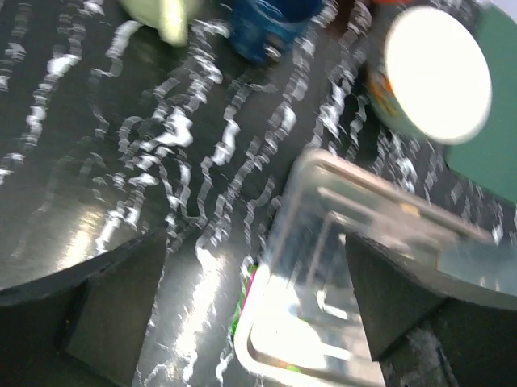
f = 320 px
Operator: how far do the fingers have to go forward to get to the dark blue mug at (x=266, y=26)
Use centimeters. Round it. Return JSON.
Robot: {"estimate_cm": 23}
